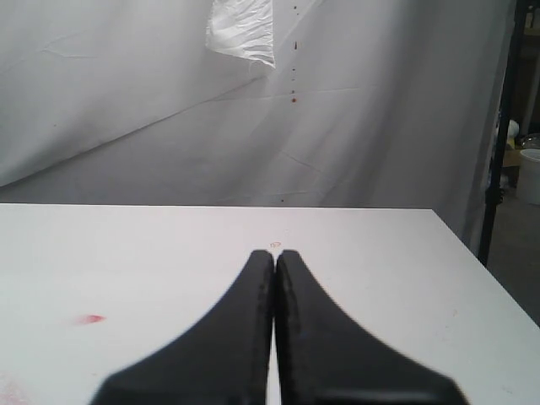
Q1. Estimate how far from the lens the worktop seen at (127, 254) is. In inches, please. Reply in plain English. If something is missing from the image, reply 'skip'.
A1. 22.4 in from the camera.

